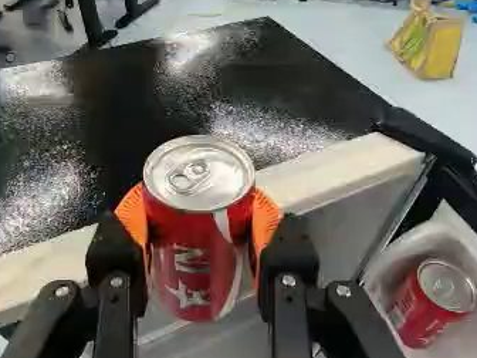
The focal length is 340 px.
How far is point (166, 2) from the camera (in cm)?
288.3
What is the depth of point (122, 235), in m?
0.152
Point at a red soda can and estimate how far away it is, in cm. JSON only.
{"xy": [198, 178], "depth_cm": 17.1}
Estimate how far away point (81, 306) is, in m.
0.122
